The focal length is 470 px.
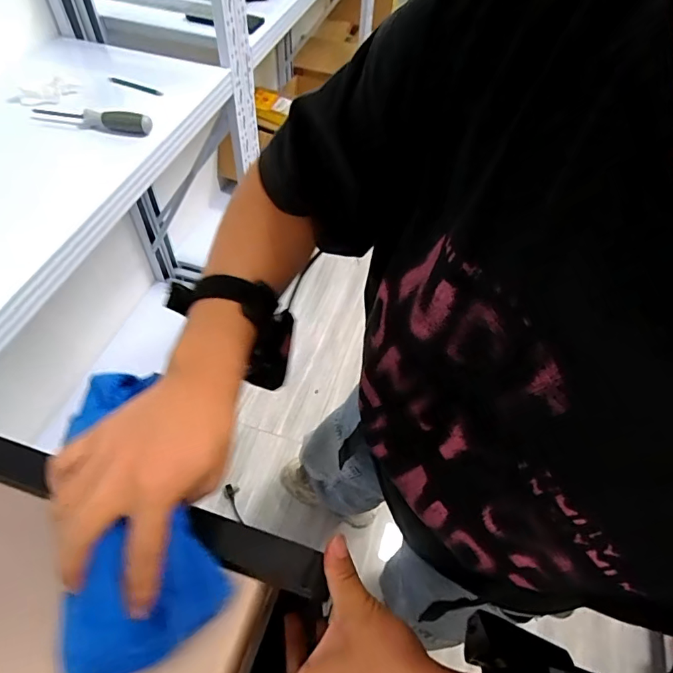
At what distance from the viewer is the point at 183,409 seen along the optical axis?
0.295 metres

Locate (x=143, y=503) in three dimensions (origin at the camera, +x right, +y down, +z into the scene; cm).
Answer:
(-11.2, 9.7, 27.2)

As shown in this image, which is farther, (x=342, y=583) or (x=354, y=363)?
(x=354, y=363)

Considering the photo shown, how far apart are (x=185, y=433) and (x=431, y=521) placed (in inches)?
7.76

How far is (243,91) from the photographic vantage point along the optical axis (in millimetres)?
1034

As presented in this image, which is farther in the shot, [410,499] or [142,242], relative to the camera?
[142,242]

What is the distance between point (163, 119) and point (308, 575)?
3.795 feet

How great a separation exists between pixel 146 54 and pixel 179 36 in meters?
0.112

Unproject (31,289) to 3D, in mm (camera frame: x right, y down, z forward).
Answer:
(-398, -61, 609)

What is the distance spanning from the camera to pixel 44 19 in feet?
3.268

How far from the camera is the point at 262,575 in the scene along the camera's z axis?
12.60 inches

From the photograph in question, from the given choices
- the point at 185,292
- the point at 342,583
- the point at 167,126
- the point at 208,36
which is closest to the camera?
the point at 342,583

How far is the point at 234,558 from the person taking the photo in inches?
12.64

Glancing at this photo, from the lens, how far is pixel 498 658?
322mm

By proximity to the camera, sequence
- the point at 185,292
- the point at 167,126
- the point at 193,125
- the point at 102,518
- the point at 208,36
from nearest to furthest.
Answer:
the point at 102,518 → the point at 185,292 → the point at 193,125 → the point at 208,36 → the point at 167,126

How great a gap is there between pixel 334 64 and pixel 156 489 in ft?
8.713

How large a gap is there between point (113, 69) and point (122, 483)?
1086mm

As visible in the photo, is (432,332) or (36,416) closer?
(432,332)

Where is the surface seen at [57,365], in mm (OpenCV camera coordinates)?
(-834, 87, 1398)

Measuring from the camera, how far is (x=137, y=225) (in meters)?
1.424

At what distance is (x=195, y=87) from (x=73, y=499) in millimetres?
1099

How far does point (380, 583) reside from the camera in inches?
45.76

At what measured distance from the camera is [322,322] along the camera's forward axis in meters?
1.728
